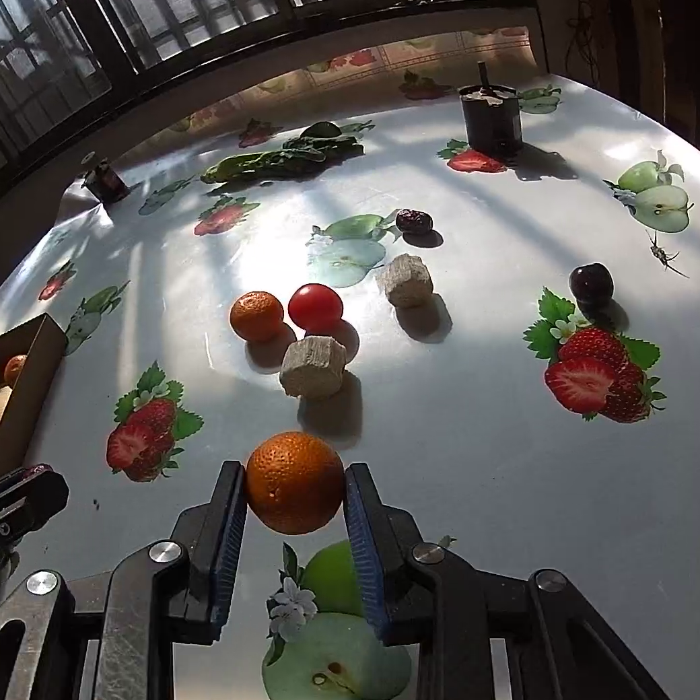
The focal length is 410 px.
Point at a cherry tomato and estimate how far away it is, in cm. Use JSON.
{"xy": [313, 306], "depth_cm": 23.7}
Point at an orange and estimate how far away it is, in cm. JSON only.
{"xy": [295, 482], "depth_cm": 11.1}
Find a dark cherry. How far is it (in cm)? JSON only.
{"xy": [590, 282], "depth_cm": 17.7}
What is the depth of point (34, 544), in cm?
22.1
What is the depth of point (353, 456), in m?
0.192
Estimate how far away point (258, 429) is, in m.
0.222
